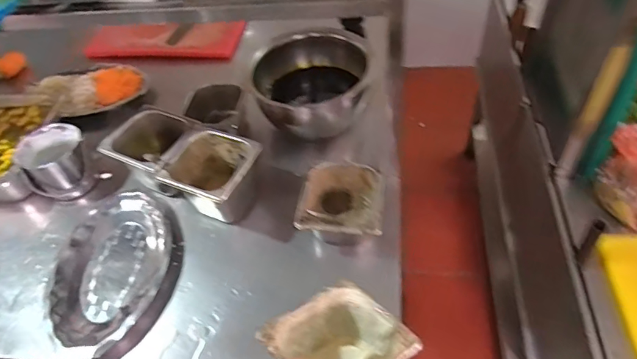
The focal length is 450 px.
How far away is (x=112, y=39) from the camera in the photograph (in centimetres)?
147.8

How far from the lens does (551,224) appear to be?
35.84 inches

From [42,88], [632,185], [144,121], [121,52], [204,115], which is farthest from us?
[121,52]

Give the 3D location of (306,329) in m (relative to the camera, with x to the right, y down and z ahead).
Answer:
(-0.018, 0.229, 0.678)

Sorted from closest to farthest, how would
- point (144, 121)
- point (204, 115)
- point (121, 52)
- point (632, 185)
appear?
point (632, 185) < point (144, 121) < point (204, 115) < point (121, 52)

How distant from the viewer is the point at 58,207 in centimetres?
107.4

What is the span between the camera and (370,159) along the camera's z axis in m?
1.17

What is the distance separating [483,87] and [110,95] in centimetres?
123.8

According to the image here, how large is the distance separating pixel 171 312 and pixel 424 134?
5.340ft

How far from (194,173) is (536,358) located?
34.04 inches

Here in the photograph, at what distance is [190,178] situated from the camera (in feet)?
3.26

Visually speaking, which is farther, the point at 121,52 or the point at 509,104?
the point at 121,52

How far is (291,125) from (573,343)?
72.6cm

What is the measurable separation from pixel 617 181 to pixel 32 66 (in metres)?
1.75

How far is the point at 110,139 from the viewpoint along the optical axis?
39.47 inches

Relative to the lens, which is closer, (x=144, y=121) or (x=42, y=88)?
(x=144, y=121)

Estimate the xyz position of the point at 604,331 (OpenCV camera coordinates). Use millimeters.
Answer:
(477, 253, 745)

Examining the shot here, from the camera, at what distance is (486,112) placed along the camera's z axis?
1.54 meters

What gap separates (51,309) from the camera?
85.6cm

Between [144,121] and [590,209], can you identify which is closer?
[590,209]

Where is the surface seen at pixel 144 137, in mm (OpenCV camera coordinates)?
(-419, -102, 1072)

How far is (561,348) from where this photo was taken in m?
0.86

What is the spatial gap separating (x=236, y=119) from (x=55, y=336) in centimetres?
57.3
